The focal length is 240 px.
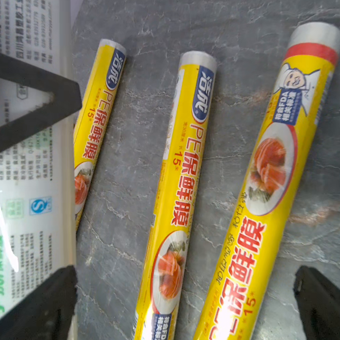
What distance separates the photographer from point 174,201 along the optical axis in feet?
0.73

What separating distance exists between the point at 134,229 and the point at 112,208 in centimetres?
4.8

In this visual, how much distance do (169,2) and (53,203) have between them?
302mm

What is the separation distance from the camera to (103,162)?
13.35 inches

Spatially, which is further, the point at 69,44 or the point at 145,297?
the point at 145,297

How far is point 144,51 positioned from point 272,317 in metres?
0.32

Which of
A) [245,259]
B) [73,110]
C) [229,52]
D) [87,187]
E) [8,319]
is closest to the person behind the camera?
[8,319]

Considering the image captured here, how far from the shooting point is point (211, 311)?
190mm

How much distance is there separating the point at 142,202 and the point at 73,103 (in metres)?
0.18

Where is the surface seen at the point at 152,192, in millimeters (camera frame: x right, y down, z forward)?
(-20, 24, 283)

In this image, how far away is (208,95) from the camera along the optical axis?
9.15 inches

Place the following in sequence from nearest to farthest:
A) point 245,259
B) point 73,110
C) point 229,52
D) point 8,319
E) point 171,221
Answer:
1. point 8,319
2. point 73,110
3. point 245,259
4. point 171,221
5. point 229,52

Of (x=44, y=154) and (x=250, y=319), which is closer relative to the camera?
(x=44, y=154)

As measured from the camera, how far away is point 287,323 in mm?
190

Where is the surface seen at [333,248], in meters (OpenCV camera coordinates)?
(0.125, 0.055, 0.178)

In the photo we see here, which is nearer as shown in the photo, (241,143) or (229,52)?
(241,143)

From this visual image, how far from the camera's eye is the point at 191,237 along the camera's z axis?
9.77 inches

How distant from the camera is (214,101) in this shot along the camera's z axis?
0.832ft

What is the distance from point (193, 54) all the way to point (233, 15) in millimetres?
79

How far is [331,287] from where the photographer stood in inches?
3.15

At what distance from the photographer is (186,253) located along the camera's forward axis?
0.23 metres

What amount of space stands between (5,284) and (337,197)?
22.4 centimetres

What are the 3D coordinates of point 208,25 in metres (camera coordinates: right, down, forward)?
(0.046, -0.163, 0.271)
